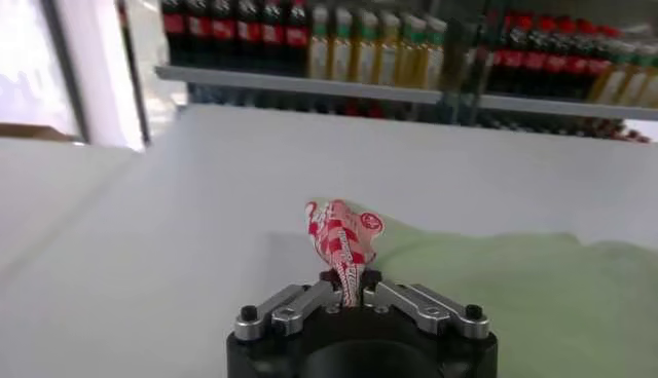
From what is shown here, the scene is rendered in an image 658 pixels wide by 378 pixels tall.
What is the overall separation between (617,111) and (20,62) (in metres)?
2.513

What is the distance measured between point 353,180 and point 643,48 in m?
1.287

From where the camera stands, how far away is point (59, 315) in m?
0.213

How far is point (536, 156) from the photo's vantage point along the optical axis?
0.516 metres

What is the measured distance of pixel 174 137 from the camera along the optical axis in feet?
1.451

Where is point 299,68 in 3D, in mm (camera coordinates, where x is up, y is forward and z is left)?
(396, 1063, 92)

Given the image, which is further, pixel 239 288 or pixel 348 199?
pixel 348 199

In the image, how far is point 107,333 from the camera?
8.11 inches

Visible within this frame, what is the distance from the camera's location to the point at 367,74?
1071 millimetres

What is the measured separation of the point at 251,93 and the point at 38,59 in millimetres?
1177

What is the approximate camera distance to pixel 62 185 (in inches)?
12.89

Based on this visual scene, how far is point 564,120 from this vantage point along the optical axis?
1.403 meters

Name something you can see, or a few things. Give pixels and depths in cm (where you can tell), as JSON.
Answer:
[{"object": "green shirt", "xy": [504, 281], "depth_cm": 28.1}, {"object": "checkered fabric", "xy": [340, 233]}]

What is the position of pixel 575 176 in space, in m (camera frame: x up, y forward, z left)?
(0.026, 0.472, -0.346)

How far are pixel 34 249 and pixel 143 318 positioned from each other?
0.119 meters

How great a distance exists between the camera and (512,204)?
0.390m

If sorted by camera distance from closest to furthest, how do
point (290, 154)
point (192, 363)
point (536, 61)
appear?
point (192, 363) < point (290, 154) < point (536, 61)

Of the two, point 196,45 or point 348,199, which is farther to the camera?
point 196,45
